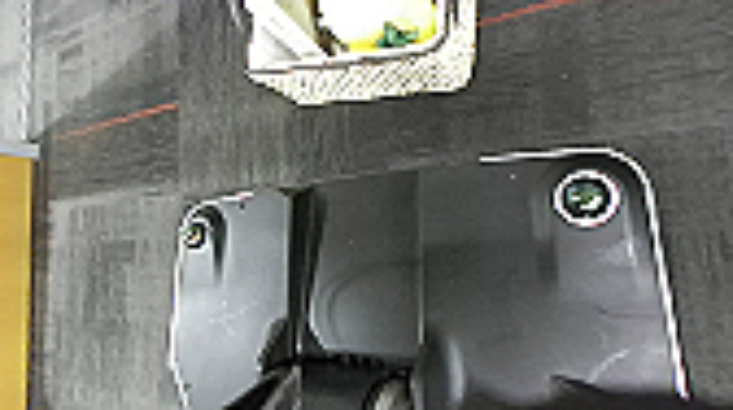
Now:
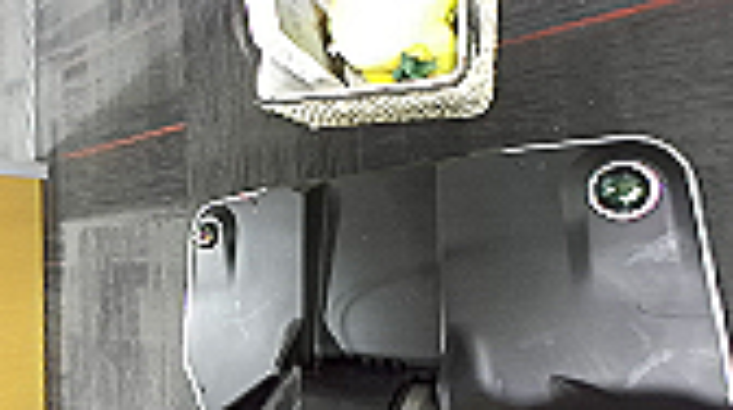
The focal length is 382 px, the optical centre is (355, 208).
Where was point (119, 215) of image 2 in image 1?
[110, 194]
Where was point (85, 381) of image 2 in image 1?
[68, 360]
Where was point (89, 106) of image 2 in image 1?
[83, 88]
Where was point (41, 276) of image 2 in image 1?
[28, 255]
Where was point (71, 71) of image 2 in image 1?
[67, 54]
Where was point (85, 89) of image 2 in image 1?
[79, 71]
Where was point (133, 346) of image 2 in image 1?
[119, 324]
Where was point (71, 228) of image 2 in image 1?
[62, 207]
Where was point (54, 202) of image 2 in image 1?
[45, 182]
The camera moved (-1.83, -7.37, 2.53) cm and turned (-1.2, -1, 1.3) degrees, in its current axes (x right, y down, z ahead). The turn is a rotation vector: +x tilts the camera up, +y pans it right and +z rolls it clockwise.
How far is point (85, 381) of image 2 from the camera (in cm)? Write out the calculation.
In image 1: (68, 360)
Lens distortion: small
With the camera's turn undone = (68, 360) rotated by (1.2, 1, -1.3) degrees = (84, 355)
Shift in y = 355 - 381 = -26 px
Pixels from centre = 355 - 208 = 147 px
Depth = (focal length × move down - pixels from centre × move ahead) / shift = (382 × (-7.37) - 147 × 2.53) / (-26) = (-2815.34 - 371.91) / (-26) = -3187.25 / (-26) = 122.6 cm
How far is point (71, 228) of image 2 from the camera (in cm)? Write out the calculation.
In image 1: (62, 207)
Lens distortion: small
With the camera's turn undone = (62, 207) rotated by (1.2, 1, -1.3) degrees = (72, 206)
Shift in y = 206 - 228 = -22 px
Pixels from centre = 206 - 208 = -2 px
Depth = (focal length × move down - pixels from centre × move ahead) / shift = (382 × (-7.37) - (-2) × 2.53) / (-22) = (-2815.34 - (-5.06)) / (-22) = -2810.28 / (-22) = 127.7 cm
